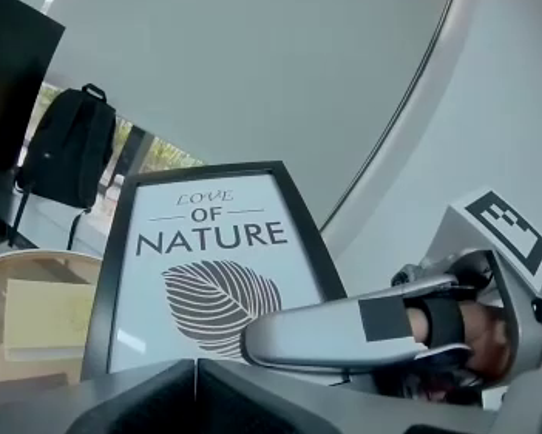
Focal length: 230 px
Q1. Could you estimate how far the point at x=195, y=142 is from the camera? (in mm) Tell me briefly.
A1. From the viewpoint of this photo, the point at x=195, y=142 is 950 mm away.

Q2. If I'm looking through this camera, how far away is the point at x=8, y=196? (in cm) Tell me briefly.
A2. From where the picture was taken, the point at x=8, y=196 is about 64.7 cm away.

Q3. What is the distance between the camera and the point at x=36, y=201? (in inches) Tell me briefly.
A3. The point at x=36, y=201 has a depth from the camera of 27.3 in.

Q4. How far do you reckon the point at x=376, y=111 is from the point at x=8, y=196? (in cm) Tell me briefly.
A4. From the point at x=376, y=111 to the point at x=8, y=196 it is 172.0 cm.

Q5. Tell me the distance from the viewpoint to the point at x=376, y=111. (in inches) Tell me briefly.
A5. The camera sees the point at x=376, y=111 at a depth of 40.0 in.

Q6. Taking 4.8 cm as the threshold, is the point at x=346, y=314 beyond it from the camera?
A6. yes

